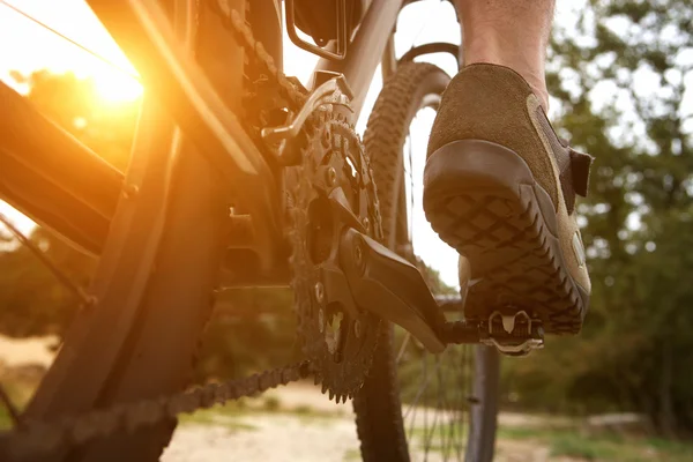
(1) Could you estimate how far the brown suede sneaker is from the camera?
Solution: The distance from the camera to the brown suede sneaker is 70.3 cm.
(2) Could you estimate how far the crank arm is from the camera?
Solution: The distance from the camera to the crank arm is 71.4 cm.
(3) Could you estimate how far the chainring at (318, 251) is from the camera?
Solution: The distance from the camera to the chainring at (318, 251) is 68.2 cm.
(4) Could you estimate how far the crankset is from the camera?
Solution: The distance from the camera to the crankset is 68.7 cm.
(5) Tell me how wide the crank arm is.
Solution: For the crank arm, the width is 4.1 cm.
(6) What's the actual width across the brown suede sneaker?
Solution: From the image, the width of the brown suede sneaker is estimated at 11.0 cm.
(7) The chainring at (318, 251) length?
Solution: The actual length of the chainring at (318, 251) is close to 17.8 cm.
